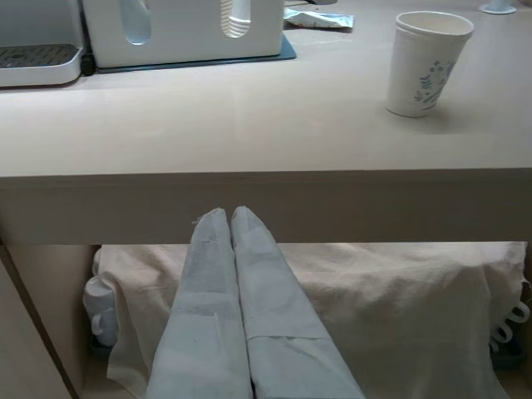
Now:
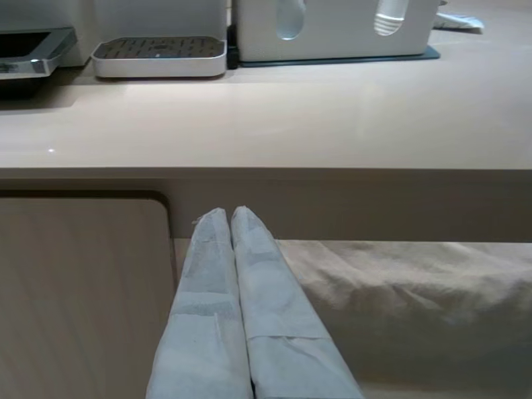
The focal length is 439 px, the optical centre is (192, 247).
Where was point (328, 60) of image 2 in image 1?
[185, 64]
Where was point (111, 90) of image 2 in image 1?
out of view
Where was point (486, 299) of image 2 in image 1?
[364, 297]
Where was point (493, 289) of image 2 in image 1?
[372, 287]
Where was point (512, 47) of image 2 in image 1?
[374, 46]
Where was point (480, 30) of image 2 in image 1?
[350, 29]
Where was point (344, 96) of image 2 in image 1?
[180, 100]
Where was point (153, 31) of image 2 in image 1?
[15, 40]
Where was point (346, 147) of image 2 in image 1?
[150, 153]
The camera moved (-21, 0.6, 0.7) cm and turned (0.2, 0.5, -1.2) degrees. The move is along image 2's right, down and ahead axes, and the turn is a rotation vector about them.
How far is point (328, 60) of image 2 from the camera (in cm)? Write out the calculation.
Match in image 1: (185, 64)
Lens distortion: small
With the camera's turn undone = (185, 64) rotated by (-0.2, -0.5, 1.2) degrees = (185, 66)
Parallax in x = 185 - 328 = -143 px
Pixels from centre = 185 - 192 = -7 px
Depth = (focal length · move right - pixels from centre · move ahead) / parallax = (439 · (-21) - (-7) · 0.7) / (-143) = (-9219 - (-4.9)) / (-143) = -9214.1 / (-143) = 64.4 cm
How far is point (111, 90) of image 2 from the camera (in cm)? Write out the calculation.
Match in image 1: out of view, so can't triangulate
Depth ≈ 59.4 cm
